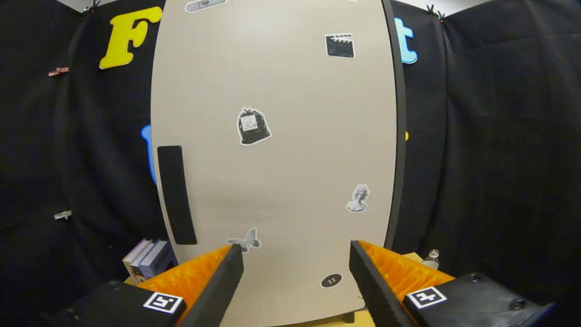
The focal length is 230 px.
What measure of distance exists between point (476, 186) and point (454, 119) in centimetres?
36.1

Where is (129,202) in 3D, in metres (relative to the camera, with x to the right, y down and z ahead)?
(-0.544, 0.164, 0.646)

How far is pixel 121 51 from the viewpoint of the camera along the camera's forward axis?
57.7 centimetres

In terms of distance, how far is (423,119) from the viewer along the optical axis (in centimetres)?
87.0

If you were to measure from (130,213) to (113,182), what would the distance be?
0.134 metres

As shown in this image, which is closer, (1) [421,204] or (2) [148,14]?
(2) [148,14]

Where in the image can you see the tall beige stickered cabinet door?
[274,167]

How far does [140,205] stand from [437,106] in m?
1.264

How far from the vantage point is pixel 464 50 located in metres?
0.721

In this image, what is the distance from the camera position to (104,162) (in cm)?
59.8

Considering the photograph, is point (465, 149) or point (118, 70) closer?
point (118, 70)

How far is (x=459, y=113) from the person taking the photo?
32.75 inches

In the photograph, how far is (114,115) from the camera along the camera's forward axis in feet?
2.009

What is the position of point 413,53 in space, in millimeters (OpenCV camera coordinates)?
(545, -543, 811)

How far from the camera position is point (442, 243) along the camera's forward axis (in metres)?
0.916

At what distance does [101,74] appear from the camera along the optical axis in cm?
57.5

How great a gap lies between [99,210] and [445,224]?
4.749 feet

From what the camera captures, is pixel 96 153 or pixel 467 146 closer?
pixel 96 153
